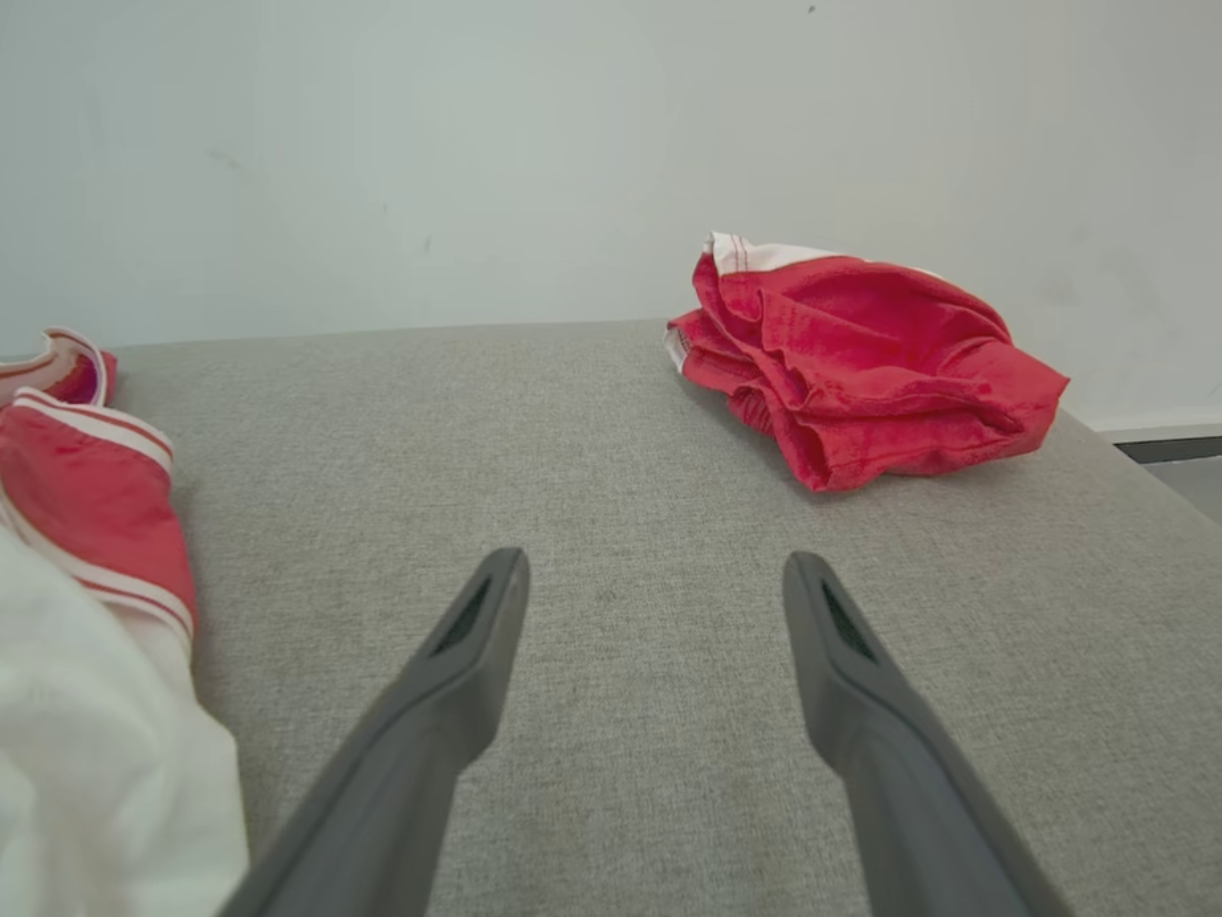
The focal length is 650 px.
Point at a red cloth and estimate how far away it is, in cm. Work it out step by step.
Position in the image: (833, 333)
Endpoints: (669, 342), (1054, 416)
Size in pixels = sqrt((1054 - 669)**2 + (416 - 342)**2) = 392 px
True size ~ 18.3 cm
Depth = focal length * true size / size in pixels = 650 * 18.3 / 392 = 30.3 cm
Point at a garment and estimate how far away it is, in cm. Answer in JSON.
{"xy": [61, 647], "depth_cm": 15.2}
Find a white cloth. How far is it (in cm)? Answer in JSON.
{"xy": [114, 869], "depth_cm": 13.8}
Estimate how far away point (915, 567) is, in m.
0.244
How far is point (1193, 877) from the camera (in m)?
0.167
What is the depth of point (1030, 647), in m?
0.220
